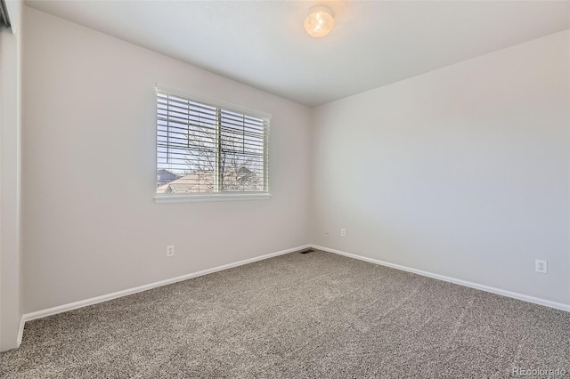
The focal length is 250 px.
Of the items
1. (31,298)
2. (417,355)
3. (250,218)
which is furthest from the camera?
(250,218)

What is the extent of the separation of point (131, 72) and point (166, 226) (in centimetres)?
158

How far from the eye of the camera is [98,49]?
7.45ft

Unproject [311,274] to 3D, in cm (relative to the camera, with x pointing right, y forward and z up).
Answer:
(32, 304, -103)

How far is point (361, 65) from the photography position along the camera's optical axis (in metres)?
2.81

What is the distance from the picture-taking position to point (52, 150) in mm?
2062

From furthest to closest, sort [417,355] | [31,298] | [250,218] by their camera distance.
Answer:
[250,218] → [31,298] → [417,355]

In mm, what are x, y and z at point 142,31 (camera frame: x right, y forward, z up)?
(-1278, 2264, 1422)

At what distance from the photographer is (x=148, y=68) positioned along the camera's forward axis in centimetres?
257

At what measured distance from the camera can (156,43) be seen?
96.0 inches

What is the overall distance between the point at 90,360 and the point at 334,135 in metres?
3.69

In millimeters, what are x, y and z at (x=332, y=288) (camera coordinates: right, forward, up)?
(497, 2625, -1036)

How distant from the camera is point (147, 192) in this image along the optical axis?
255 cm

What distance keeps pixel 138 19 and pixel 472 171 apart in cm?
349

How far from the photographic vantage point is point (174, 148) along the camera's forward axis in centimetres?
277

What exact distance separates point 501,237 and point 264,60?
3.04 m

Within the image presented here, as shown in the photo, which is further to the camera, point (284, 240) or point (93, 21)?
point (284, 240)

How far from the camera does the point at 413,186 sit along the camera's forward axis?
3143 mm

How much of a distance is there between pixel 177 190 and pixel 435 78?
3.22 m

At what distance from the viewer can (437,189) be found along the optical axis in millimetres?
2939

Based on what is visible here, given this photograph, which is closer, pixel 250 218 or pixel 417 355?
pixel 417 355

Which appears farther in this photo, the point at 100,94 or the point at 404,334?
the point at 100,94

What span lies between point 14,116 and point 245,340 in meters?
2.08
